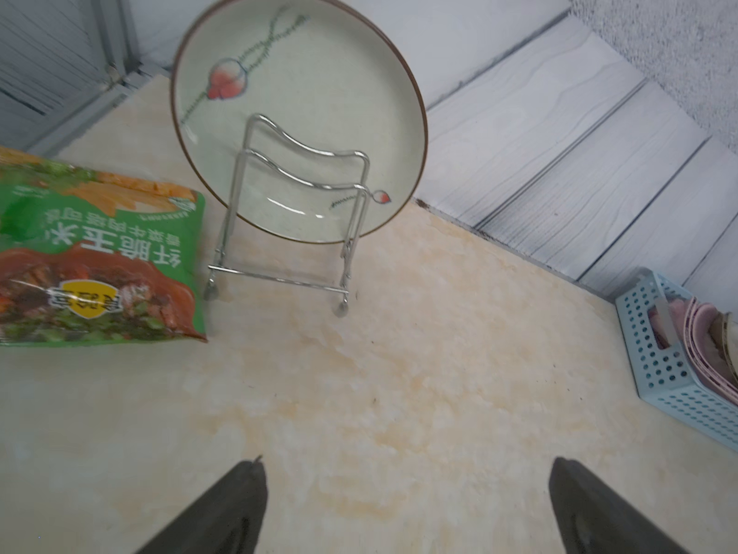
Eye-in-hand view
Seen from the camera, the patterned plate at pixel column 300, row 120 lies at a depth of 24 centimetres.
Depth-wise, of the surface at column 211, row 284 and the green snack bag at pixel column 80, row 249, the nearer is the green snack bag at pixel column 80, row 249.
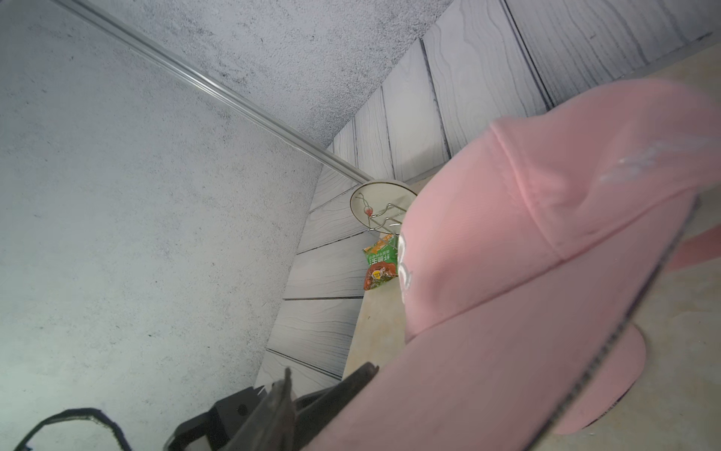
Seen from the camera, the surface at column 454, row 64 lies at a depth of 44 centimetres.
Depth-wise, of the surface at column 487, row 32 and the surface at column 228, row 421, the nearer is the surface at column 228, row 421.
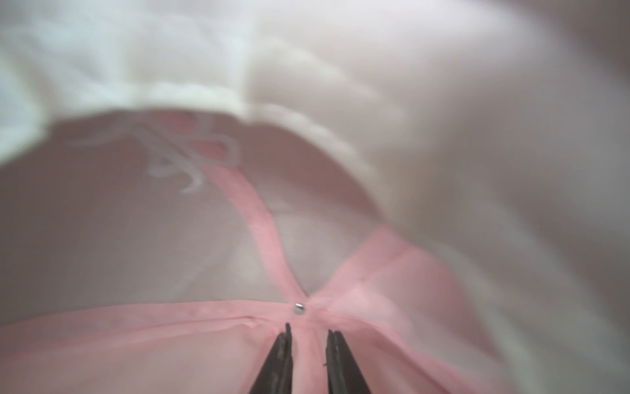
Seen from the camera, the surface at column 277, row 355 lies at a depth of 7 centimetres.
